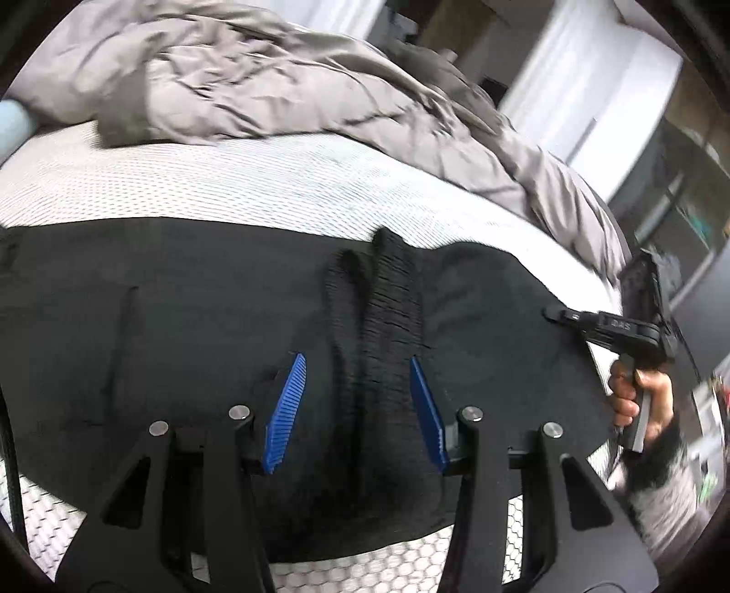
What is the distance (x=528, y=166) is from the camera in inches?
24.29

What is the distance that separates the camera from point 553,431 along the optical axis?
62mm

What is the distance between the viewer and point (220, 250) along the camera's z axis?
21.3 cm

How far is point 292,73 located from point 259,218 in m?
0.427

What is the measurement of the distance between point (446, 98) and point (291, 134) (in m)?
0.448

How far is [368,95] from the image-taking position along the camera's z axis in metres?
0.527

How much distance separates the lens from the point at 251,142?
0.399 metres

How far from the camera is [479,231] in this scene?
0.476 m

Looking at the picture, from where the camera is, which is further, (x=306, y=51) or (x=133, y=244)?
(x=306, y=51)

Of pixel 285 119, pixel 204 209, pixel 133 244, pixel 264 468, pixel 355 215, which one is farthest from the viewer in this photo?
pixel 285 119

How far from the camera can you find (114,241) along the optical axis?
0.175 meters

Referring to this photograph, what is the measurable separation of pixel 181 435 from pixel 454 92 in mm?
878

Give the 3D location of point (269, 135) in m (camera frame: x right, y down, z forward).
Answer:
(-0.156, -0.280, 0.437)

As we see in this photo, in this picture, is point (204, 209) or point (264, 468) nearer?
point (264, 468)

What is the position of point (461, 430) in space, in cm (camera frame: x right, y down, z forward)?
(3.0, 4.0, 7.1)

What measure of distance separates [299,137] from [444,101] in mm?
415

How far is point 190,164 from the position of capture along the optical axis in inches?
11.80
